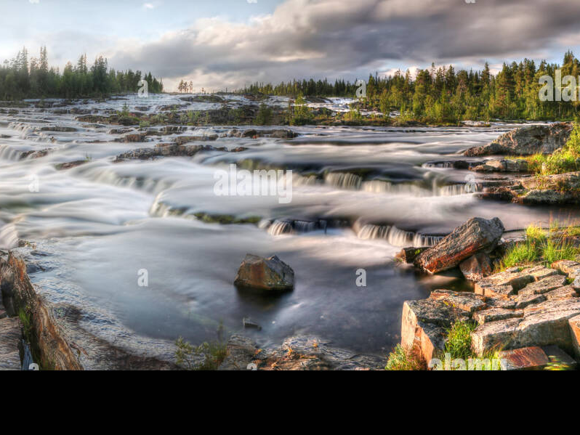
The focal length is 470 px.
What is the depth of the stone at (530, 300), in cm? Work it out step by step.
Edge pixels: (514, 307), (545, 296)
Real size ≈ 39.6 cm
Size in pixels = √((545 − 514)² + (307 − 296)²) = 33 px
Distance from the camera = focal length × real size ÷ size in pixels = 470 × 39.6 ÷ 33 = 564.0 cm
